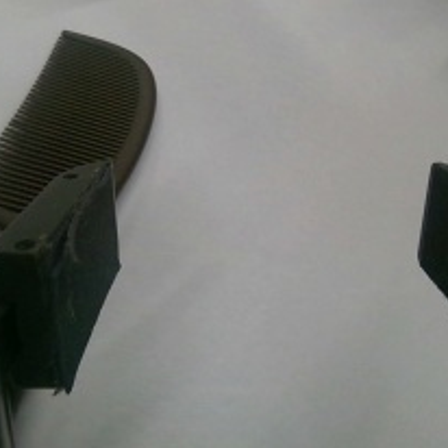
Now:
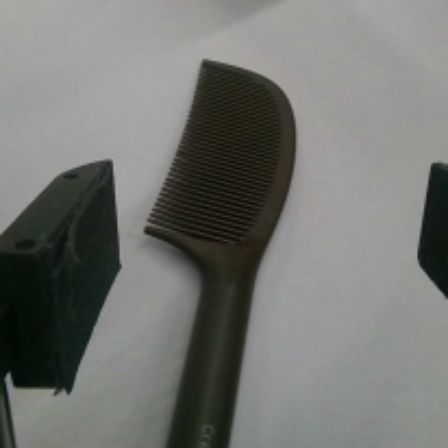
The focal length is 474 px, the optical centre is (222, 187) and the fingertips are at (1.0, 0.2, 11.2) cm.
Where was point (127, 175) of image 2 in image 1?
out of view
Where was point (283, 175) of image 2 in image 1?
[130, 148]
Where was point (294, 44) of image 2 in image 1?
[173, 23]
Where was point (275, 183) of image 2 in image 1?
[119, 156]
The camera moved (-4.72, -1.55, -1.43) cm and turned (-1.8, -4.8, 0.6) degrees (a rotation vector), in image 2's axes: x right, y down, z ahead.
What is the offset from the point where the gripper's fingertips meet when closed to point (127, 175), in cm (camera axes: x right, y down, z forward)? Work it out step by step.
In image 1: out of view, so can't triangulate
Depth by eye ≈ 19.4 cm
Right of the camera = (x - centre x) × depth / focal length = (127 - 222) × 19.4 / 474 = -3.9 cm
Down from the camera = (y - centre y) × depth / focal length = (175 - 187) × 19.4 / 474 = -0.5 cm
From the fingertips = (right, down, depth) - fingertips = (-3.9, -0.5, 19.4) - (1.0, 0.2, 11.2) = (-4.9, -0.7, 8.2) cm
Between the fingers? no
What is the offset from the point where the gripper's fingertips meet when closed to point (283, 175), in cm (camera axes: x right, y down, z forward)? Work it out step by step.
In image 1: (130, 148)
Lens distortion: small
Without the rotation = (130, 148) rotated by (1.8, 4.8, -0.6) degrees = (170, 134)
Disparity in x = 170 - 283 = -113 px
Pixels from centre = 170 - 222 = -52 px
Depth = (focal length × move right - pixels from centre × move ahead) / disparity = (474 × (-4.72) - (-52) × (-1.43)) / (-113) = (-2237.28 - 74.36) / (-113) = -2311.64 / (-113) = 20.5 cm
Right of the camera = (x - centre x) × depth / focal length = (283 - 222) × 20.5 / 474 = 2.6 cm
Down from the camera = (y - centre y) × depth / focal length = (175 - 187) × 20.5 / 474 = -0.5 cm
From the fingertips = (right, down, depth) - fingertips = (2.6, -0.5, 20.5) - (1.0, 0.2, 11.2) = (1.6, -0.7, 9.3) cm
Between the fingers? no
